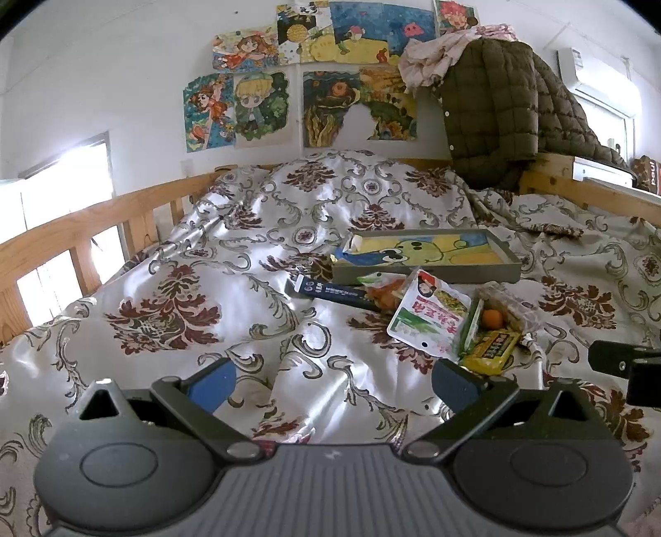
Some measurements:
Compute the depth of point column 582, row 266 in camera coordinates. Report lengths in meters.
0.443 m.
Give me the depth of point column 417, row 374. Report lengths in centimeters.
30.4 cm.
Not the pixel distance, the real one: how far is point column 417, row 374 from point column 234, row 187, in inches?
38.1 in.
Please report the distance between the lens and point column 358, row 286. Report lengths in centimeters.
53.8 cm.
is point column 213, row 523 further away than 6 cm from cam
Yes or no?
No.
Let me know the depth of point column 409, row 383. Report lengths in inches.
11.6 in.
